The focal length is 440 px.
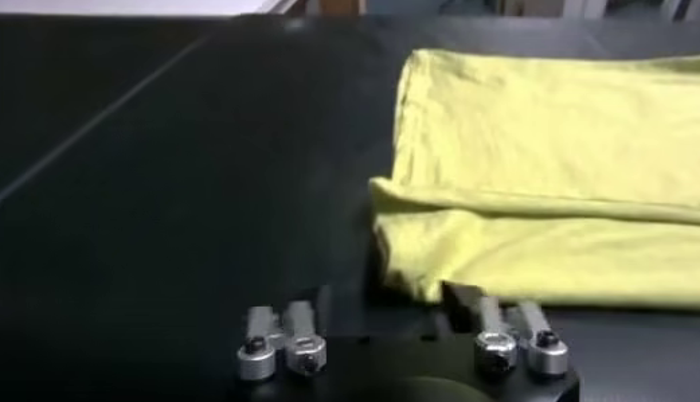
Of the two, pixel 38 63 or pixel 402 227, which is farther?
pixel 38 63

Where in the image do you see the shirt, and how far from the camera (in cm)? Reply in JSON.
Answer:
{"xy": [583, 170], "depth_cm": 32.4}

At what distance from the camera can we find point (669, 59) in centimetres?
44.5

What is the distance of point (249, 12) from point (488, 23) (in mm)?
380

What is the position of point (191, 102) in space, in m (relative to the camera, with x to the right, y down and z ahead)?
(-0.162, -0.101, 0.457)

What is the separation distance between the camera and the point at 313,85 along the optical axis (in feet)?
1.561

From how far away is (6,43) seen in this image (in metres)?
0.625

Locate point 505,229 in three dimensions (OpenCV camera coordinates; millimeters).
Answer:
(100, 18, 279)

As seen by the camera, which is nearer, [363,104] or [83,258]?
[83,258]

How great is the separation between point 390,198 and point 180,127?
235 millimetres

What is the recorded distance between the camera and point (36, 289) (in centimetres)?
26.6

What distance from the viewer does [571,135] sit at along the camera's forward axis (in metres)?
0.362

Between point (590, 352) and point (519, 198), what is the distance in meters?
0.106

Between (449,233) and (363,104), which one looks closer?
(449,233)

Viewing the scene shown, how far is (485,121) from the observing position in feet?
1.262

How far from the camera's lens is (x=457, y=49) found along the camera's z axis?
532mm

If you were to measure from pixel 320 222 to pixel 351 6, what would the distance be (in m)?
0.960

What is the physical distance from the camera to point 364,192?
1.067 ft
